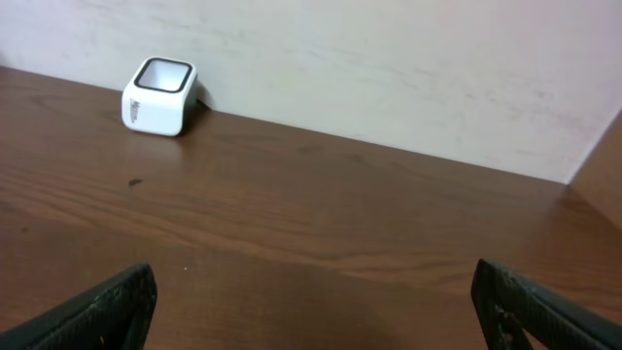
<question>Tell me how far into the scene the spot at x=286, y=269 sits, measured from the camera. In inches, please. No need to be exact.</question>
<answer>12</answer>
<question>Who is nearer to the camera, the spot at x=352, y=221 or the spot at x=467, y=307?</question>
<answer>spot at x=467, y=307</answer>
<question>How far away does the spot at x=282, y=206 sit from the point where this was shot? In inches, please. No need to be exact.</question>
<answer>16</answer>
